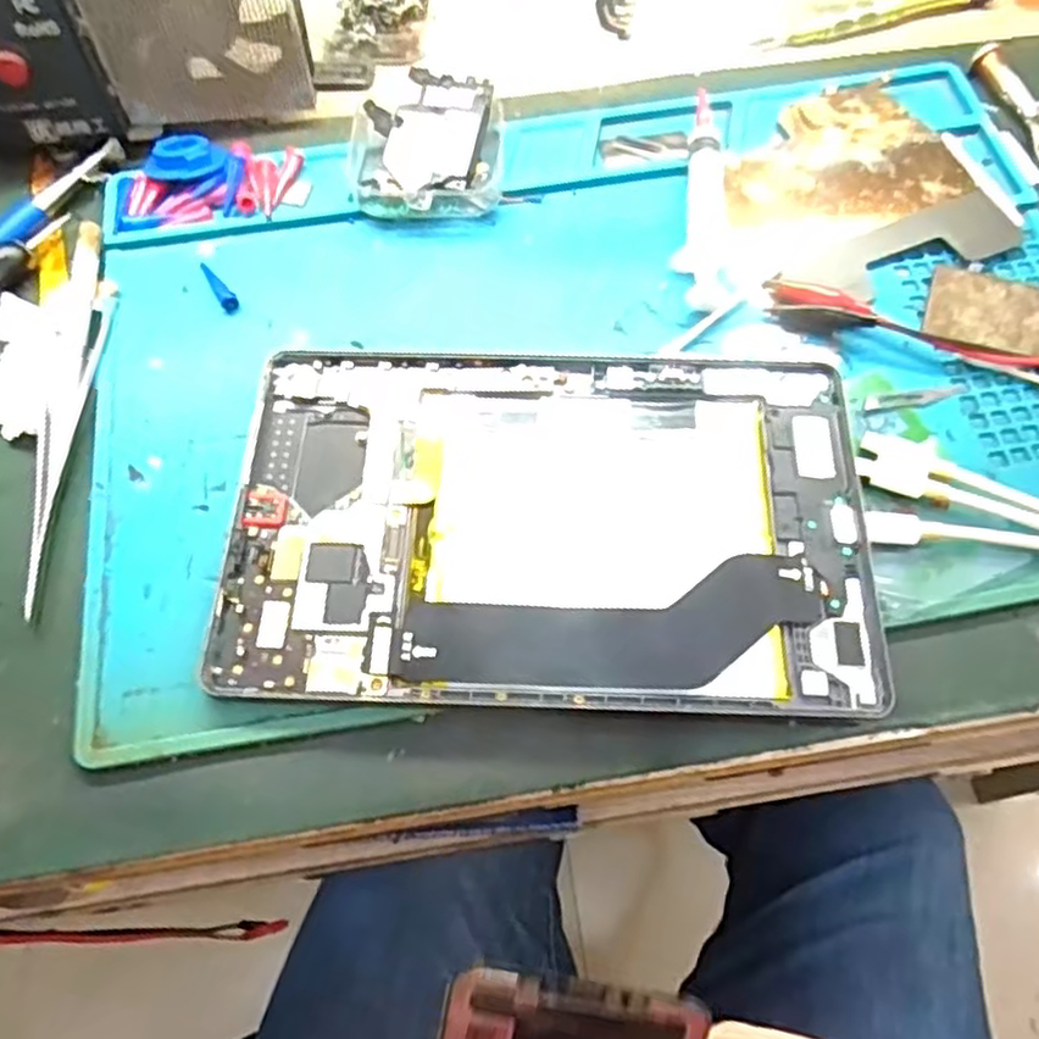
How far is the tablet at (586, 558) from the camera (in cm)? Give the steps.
Opposite edges: (229, 528), (870, 545)
Physical size across the view ≈ 21.5 cm
Size in pixels = √((870 - 229)² + (545 - 528)²) = 641 px
Focal length ≈ 830 px
Distance from the camera = focal length × physical size / size in pixels = 830 × 21.5 / 641 = 27.8 cm
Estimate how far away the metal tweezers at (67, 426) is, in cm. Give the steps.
Opposite edges: (112, 282), (24, 614)
Physical size across the view ≈ 12.2 cm
Size in pixels = √((112 - 24)² + (614 - 282)²) = 343 px
Distance from the camera = focal length × physical size / size in pixels = 830 × 12.2 / 343 = 29.5 cm
